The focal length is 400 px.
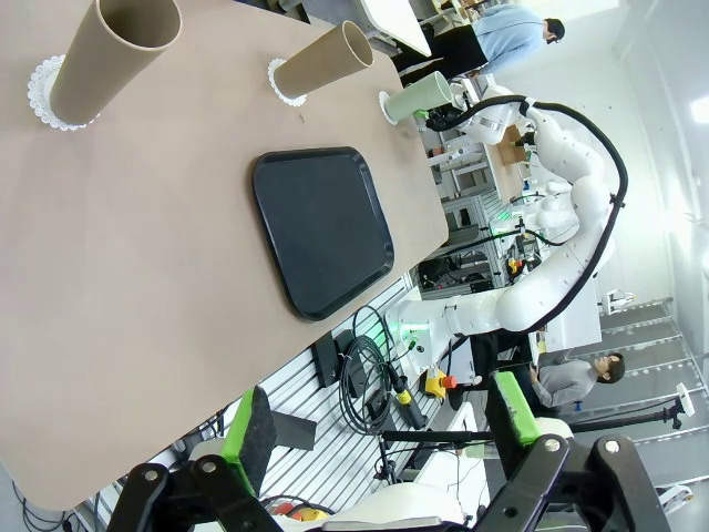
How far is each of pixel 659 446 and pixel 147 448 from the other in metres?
3.835

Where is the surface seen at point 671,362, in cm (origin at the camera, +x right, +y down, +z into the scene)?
(370.8, 108.3, 349.7)

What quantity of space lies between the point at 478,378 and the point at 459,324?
156.5 cm

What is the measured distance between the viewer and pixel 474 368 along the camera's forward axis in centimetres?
242.2

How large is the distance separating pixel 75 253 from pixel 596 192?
0.977 metres

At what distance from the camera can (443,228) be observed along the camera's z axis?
1.152 metres

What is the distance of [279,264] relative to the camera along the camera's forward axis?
558mm

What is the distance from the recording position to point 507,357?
108.34 inches

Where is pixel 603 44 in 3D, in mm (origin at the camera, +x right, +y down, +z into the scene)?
(2914, -2602, 3470)

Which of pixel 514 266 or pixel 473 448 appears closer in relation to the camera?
pixel 473 448

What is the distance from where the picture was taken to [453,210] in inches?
101.93

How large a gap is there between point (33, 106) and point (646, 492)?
0.504 meters

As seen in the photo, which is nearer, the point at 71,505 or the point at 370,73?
the point at 71,505

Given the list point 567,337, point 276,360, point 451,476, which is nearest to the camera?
point 276,360

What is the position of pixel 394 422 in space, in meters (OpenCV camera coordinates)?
(0.113, 0.402, 0.997)

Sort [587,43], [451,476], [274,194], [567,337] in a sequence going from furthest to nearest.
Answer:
[587,43] > [567,337] > [451,476] > [274,194]

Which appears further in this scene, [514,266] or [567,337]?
[514,266]

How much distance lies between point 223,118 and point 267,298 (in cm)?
26.4

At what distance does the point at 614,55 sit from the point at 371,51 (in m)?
4.798

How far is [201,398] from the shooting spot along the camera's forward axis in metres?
0.420

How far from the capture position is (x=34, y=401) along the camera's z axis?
26.5 cm

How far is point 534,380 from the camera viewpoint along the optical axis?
2768mm

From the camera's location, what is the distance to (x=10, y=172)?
274mm
